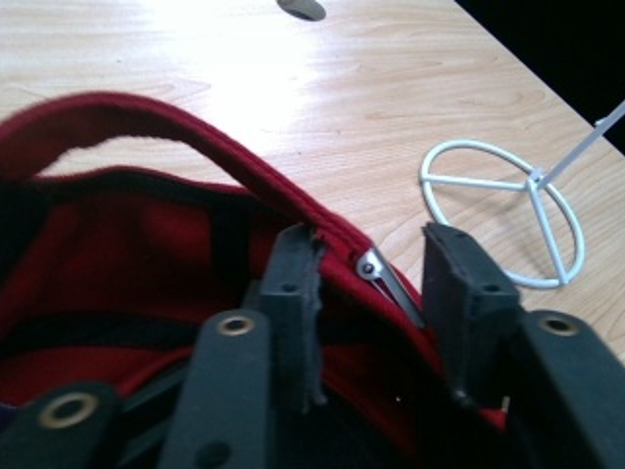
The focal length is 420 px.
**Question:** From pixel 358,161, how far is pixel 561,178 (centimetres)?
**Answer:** 19.4 centimetres

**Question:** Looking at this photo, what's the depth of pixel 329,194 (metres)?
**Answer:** 0.265 metres

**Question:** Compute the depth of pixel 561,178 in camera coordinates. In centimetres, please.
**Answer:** 35.6 centimetres

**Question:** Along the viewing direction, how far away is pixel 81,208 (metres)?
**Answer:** 0.134 metres

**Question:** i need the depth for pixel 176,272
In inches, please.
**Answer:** 6.5 inches

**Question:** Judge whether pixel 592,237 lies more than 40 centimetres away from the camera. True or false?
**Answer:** false

